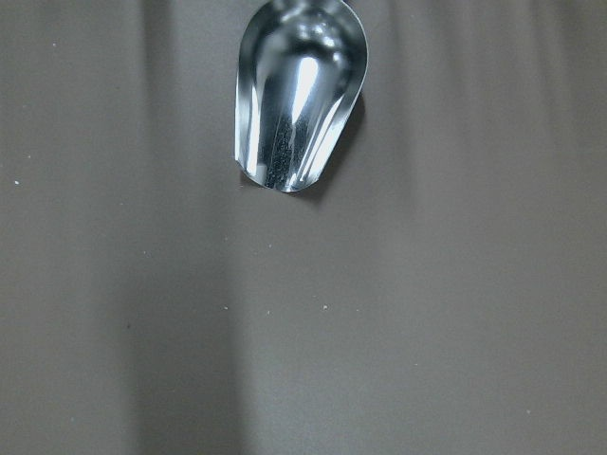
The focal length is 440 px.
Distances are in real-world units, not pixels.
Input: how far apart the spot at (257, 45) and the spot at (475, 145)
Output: 19.3 centimeters
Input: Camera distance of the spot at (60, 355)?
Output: 34.8 centimeters
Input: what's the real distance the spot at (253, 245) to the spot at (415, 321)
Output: 14.5 centimeters
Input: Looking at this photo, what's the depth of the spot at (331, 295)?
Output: 35.5 centimeters
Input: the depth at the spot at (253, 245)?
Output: 35.6 centimeters
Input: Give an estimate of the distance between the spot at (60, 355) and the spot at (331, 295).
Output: 22.1 centimeters
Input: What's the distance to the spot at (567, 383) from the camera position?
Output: 35.3 centimeters
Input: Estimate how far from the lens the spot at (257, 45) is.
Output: 33.2 centimeters
